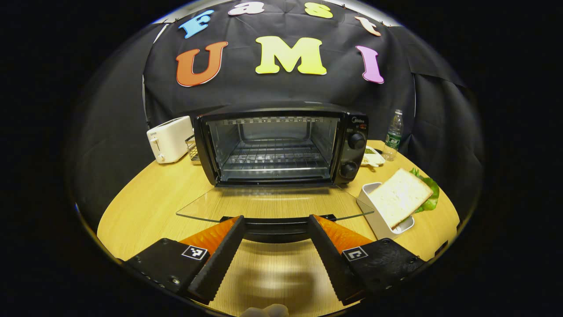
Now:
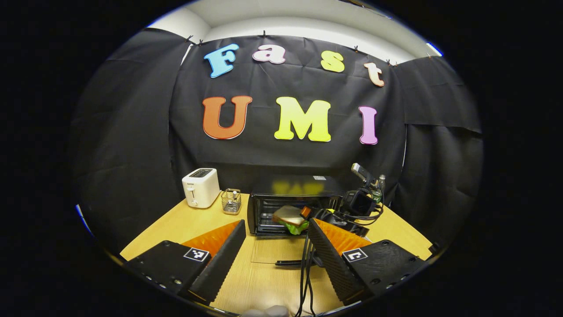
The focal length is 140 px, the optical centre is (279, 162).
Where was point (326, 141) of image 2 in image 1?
[321, 74]
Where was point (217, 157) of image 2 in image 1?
[192, 105]
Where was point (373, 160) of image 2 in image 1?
[381, 102]
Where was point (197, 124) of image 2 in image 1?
[171, 78]
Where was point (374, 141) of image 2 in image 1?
[379, 80]
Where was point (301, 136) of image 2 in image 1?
[288, 69]
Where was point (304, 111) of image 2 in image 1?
[290, 46]
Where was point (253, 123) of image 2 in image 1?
[230, 64]
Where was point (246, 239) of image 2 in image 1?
[208, 195]
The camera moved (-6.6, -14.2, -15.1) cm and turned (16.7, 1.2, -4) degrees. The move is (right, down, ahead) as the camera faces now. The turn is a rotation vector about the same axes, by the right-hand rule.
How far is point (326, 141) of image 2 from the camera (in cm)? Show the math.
In image 1: (321, 74)
Lens distortion: too large to triangulate
Depth by eye ≈ 80.0 cm
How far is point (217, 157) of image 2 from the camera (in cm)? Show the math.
In image 1: (192, 105)
Lens distortion: too large to triangulate
Depth by eye ≈ 77.1 cm
